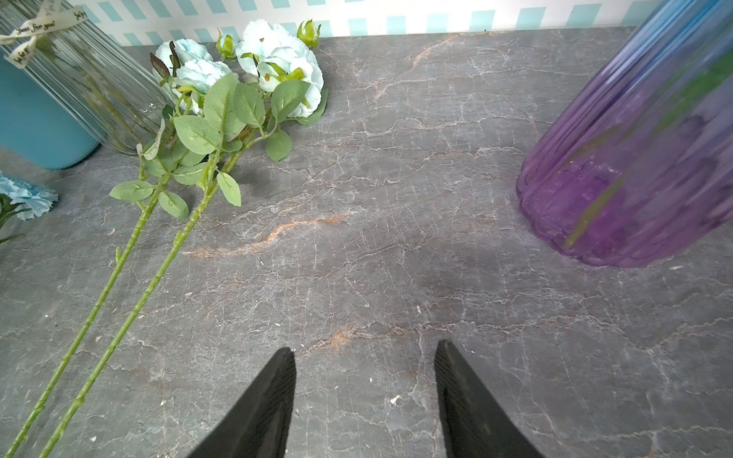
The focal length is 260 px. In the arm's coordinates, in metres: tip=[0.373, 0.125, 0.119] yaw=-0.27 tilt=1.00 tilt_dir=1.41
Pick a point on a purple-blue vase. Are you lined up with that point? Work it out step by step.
Purple-blue vase: at (624, 183)
Spot straight below the gripper: (386, 375)
Offset right in the picture ≈ 0.150 m
Offset up in the picture ≈ 0.090 m
Picture right, in the arm's axes = (cos(yaw), sin(yaw)) = (cos(-0.27), sin(-0.27)) = (0.964, -0.267)
Picture up, in the arm's axes = (-sin(yaw), cos(yaw)) = (0.267, 0.964)
Move = offset right × picture right + offset up × picture up = 0.150 × (0.964, -0.267) + 0.090 × (0.267, 0.964) = (0.169, 0.047) m
New position = tip + move = (0.373, 0.125) + (0.169, 0.047) = (0.542, 0.172) m
Length of the move = √(0.169² + 0.047²) = 0.175 m
Lined up (within 0.02 m)? 0.175 ≥ 0.02, so no
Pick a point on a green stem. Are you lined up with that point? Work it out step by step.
Green stem: at (120, 258)
Spot straight below the gripper: (386, 375)
Offset right in the picture ≈ -0.268 m
Offset up in the picture ≈ 0.096 m
Picture right, in the arm's axes = (cos(yaw), sin(yaw)) = (cos(-0.27), sin(-0.27)) = (0.964, -0.267)
Picture up, in the arm's axes = (-sin(yaw), cos(yaw)) = (0.267, 0.964)
Move = offset right × picture right + offset up × picture up = -0.268 × (0.964, -0.267) + 0.096 × (0.267, 0.964) = (-0.233, 0.164) m
New position = tip + move = (0.373, 0.125) + (-0.233, 0.164) = (0.140, 0.289) m
Length of the move = √((-0.233)² + 0.164²) = 0.285 m
Lined up (within 0.02 m)? 0.285 ≥ 0.02, so no
